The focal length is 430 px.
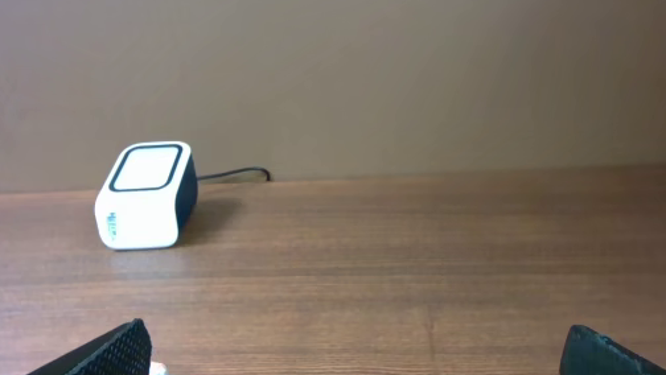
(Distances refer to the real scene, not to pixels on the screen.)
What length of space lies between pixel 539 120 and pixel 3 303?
2.163 ft

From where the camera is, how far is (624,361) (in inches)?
2.81

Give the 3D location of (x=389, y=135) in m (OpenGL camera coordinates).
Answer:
(0.081, 0.074, -0.607)

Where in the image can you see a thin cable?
(249, 169)

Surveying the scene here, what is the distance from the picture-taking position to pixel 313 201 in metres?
0.572

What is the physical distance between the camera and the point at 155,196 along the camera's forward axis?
478 millimetres

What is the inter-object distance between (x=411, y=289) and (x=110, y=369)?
338 millimetres

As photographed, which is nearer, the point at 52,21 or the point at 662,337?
the point at 662,337

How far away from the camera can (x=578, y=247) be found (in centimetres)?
43.3

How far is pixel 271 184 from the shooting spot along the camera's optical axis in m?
0.630

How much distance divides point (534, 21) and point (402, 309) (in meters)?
0.406

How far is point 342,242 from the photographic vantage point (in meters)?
0.477

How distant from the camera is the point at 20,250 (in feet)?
1.684

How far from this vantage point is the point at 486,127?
59.4cm

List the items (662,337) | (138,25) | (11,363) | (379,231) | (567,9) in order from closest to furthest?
(662,337)
(11,363)
(379,231)
(567,9)
(138,25)

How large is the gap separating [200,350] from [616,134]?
60.2 centimetres

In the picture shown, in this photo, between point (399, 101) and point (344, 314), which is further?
point (399, 101)

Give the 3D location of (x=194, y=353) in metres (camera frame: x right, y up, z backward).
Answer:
(-0.109, -0.132, -0.345)
